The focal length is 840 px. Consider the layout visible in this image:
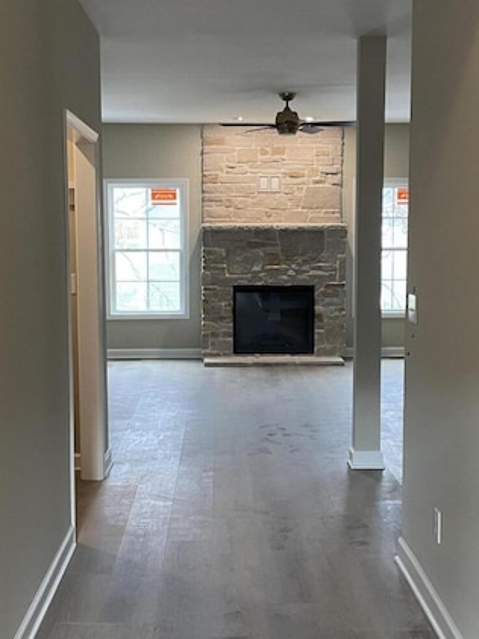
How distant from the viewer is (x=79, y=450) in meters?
5.06

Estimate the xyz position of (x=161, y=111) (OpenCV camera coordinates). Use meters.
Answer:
(-0.75, -1.98, 8.12)

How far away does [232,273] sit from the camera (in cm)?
929

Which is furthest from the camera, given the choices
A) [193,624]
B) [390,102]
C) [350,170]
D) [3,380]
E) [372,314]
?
[350,170]

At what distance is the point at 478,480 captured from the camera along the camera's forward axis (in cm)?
256

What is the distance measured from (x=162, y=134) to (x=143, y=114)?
0.99 meters

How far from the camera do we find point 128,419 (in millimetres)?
6565

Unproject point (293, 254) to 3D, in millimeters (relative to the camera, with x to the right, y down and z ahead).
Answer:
(592, -715, 9316)

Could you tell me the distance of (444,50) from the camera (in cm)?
297

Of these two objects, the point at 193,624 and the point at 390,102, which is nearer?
the point at 193,624

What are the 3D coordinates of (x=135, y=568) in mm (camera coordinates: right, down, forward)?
(-449, 1075, 3621)

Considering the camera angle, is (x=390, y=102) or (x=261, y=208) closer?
(x=390, y=102)

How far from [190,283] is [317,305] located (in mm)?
1461

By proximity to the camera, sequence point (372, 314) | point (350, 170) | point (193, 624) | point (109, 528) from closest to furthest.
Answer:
point (193, 624) < point (109, 528) < point (372, 314) < point (350, 170)

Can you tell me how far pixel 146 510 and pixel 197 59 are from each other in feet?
9.41

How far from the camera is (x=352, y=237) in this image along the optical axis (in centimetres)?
945

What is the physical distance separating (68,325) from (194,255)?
19.1ft

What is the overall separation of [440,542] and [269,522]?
4.39 ft

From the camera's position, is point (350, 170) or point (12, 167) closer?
point (12, 167)

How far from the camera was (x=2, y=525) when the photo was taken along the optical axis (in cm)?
259

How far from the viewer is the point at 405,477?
11.8 feet

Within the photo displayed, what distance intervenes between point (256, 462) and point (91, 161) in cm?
210

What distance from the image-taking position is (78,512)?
14.3 feet
